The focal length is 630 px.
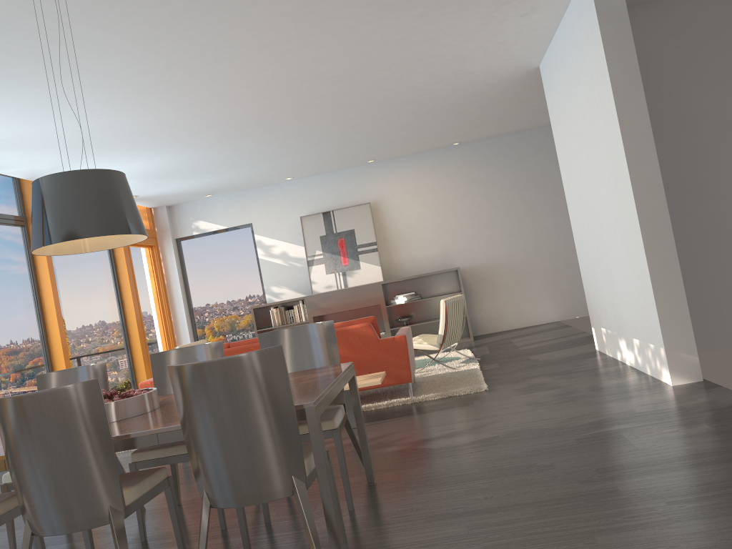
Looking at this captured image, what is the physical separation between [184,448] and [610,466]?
87.5 inches

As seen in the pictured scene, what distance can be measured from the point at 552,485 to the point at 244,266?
27.9 ft

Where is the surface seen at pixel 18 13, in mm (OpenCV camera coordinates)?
(-2103, -1550, 3841)

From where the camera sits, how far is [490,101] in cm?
807

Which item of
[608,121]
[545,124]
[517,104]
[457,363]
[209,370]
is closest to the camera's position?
[209,370]

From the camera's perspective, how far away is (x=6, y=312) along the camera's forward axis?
23.2 feet

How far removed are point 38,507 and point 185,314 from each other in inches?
337

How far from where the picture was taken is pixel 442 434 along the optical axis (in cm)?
447

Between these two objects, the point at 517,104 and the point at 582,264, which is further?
the point at 517,104

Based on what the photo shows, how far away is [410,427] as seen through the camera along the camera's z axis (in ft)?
16.0

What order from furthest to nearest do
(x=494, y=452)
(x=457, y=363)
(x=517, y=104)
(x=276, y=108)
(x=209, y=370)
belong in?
(x=517, y=104) > (x=457, y=363) > (x=276, y=108) > (x=494, y=452) > (x=209, y=370)

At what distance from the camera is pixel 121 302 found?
378 inches

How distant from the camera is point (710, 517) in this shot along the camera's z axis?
2.45 metres

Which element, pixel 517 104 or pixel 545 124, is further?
pixel 545 124

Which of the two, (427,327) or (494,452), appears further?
(427,327)

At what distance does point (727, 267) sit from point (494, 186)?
5.15m

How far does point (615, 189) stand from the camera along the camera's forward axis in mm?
5058

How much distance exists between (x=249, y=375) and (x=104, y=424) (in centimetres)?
67

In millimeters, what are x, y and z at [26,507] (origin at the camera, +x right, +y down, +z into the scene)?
(-1366, 957, 2547)

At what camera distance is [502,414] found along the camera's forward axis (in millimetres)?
4720

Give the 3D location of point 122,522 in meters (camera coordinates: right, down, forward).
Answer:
(-0.98, 1.02, 2.55)

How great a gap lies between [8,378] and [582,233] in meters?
6.31

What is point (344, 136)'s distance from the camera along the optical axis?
8.41m
